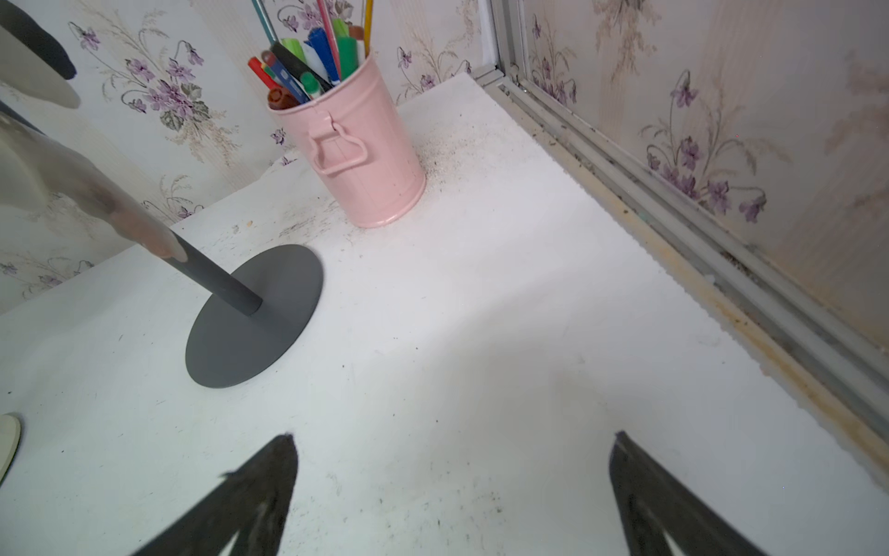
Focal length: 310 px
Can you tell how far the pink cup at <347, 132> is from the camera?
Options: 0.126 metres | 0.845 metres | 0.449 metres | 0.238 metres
0.238 metres
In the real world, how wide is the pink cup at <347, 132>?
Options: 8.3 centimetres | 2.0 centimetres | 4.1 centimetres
8.3 centimetres
